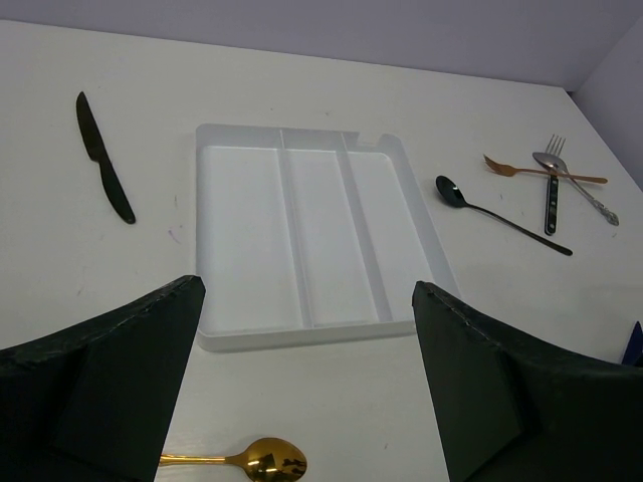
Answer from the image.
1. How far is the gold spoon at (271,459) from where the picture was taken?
0.311 meters
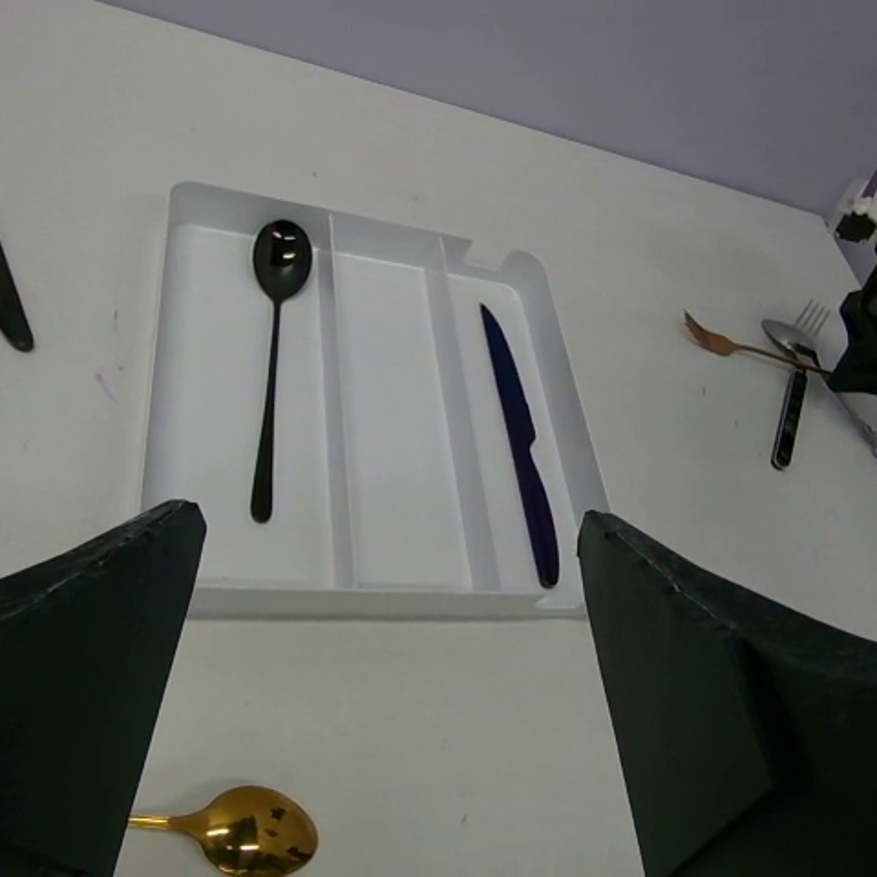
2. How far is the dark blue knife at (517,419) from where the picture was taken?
0.478 meters
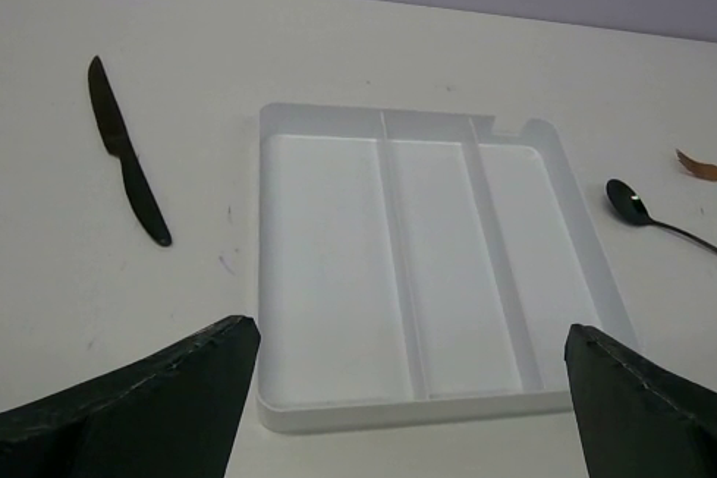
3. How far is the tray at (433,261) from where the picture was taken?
0.453 meters
